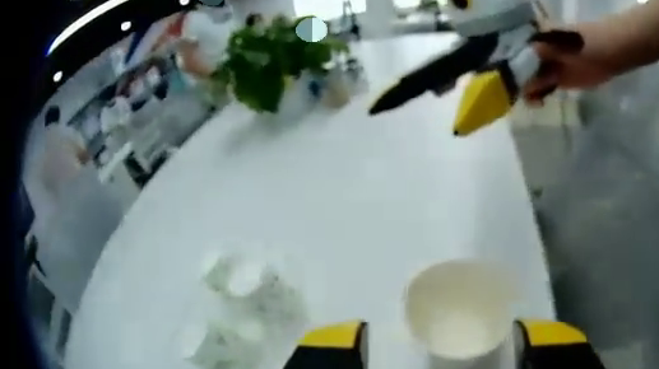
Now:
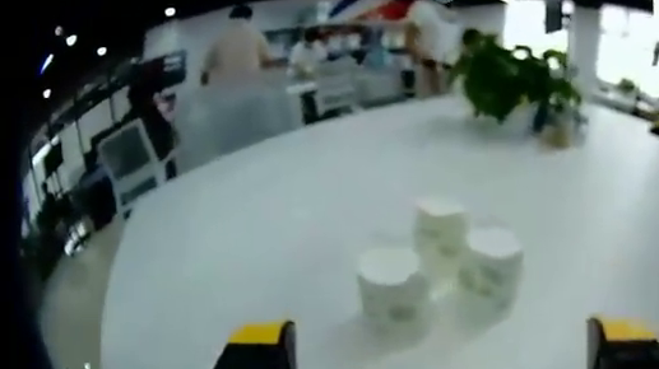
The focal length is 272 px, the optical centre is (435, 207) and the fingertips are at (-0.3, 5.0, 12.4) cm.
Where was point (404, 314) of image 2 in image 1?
[224, 364]
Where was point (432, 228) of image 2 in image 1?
[214, 283]
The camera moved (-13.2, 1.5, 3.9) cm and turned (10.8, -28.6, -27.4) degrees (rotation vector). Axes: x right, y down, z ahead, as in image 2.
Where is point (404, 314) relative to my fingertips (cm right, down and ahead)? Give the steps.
Same point in image 1: (224, 364)
Lens distortion: too large to triangulate
Depth by eye ~ 19.9 cm
Right of the camera ~ -2.4 cm
Down from the camera ~ 8.4 cm
Offset = (right, down, depth) - fingertips = (-2.4, 8.4, 19.9) - (-0.3, 5.0, 12.4) = (-2.1, 3.4, 7.5) cm
Is that point where the fingertips would close? no
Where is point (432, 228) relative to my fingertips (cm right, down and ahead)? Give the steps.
Same point in image 1: (214, 283)
Lens distortion: too large to triangulate
Depth by eye ~ 26.0 cm
Right of the camera = (x - centre x) * depth / focal length = (432 - 435) * 26.0 / 272 = -0.3 cm
Down from the camera = (y - centre y) * depth / focal length = (228 - 207) * 26.0 / 272 = 2.0 cm
Offset = (right, down, depth) - fingertips = (-0.3, 2.0, 26.0) - (-0.3, 5.0, 12.4) = (0.0, -3.0, 13.6) cm
Is that point where the fingertips would close? no
